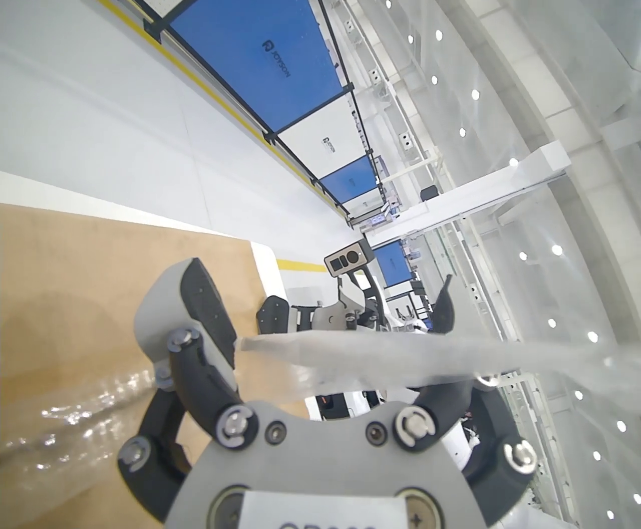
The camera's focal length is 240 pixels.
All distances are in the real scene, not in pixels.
Operator: What is the distance between point x=409, y=67 and point x=314, y=230, measured point to point?
Robot: ~5.3 m.
Operator: what is distance between point x=450, y=289 and point x=388, y=134
Robot: ~6.6 m.
Operator: What's the distance from my viewpoint to point x=450, y=289?
Robot: ~0.1 m.
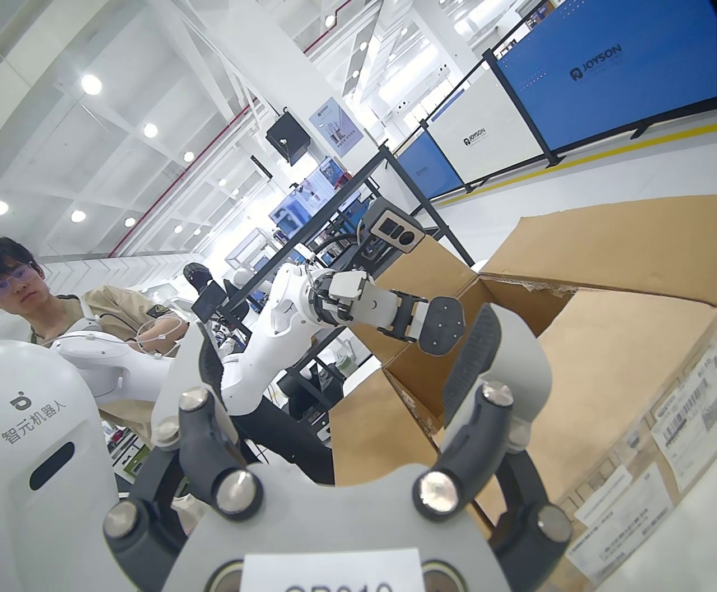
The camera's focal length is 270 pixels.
Operator: What is the distance between point x=331, y=380 and point x=582, y=241, measured point to point?
Robot: ~1.2 m.
Operator: what is distance between point x=189, y=351 and point x=541, y=98
Robot: ~3.0 m.
Operator: What's the distance from my viewpoint to point x=582, y=241?
Robot: ~0.3 m.
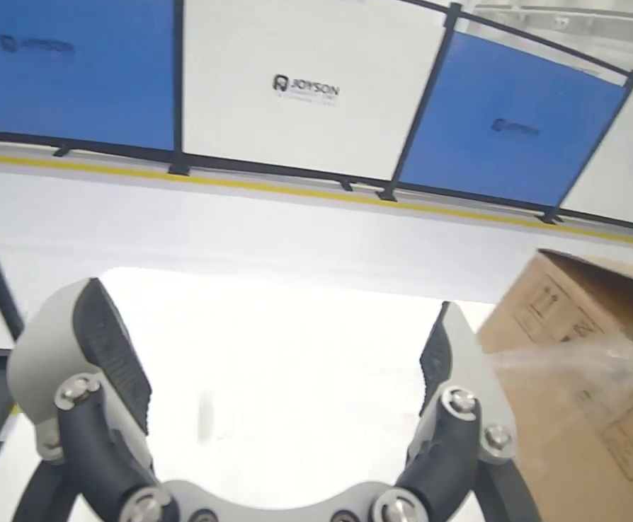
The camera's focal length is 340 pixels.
Operator: What is the distance between point x=626, y=124 and the box at pixel x=612, y=409, measured point to point?
Robot: ~3.5 m.
Operator: what is distance between point x=211, y=421 and point x=187, y=184
Robot: ~2.1 m.
Operator: What's the distance from my viewpoint to the box at pixel x=612, y=409?
Robot: ~0.2 m.
